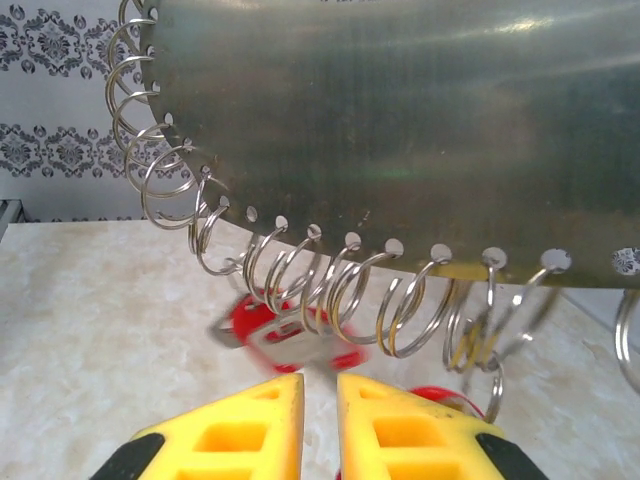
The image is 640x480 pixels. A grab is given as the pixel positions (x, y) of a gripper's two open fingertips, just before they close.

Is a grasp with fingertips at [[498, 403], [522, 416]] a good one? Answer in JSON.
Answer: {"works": false, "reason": "slips"}

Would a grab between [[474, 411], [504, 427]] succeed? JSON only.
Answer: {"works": true}

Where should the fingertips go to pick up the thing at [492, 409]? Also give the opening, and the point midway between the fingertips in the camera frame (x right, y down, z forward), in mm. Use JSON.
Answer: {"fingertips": [[476, 401], [508, 420]], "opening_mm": 31, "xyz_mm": [161, 156, 365]}

